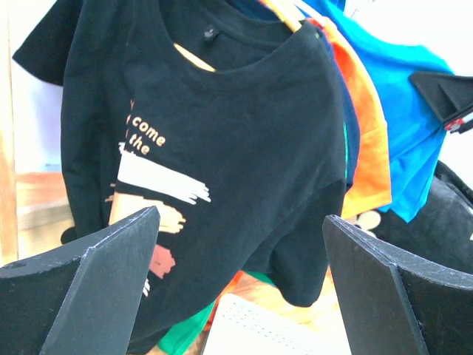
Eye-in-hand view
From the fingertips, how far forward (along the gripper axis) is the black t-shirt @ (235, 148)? Approx. 127 mm.
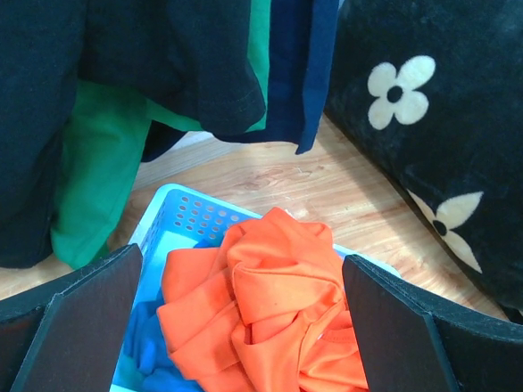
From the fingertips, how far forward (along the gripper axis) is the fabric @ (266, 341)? Approx. 14 mm.
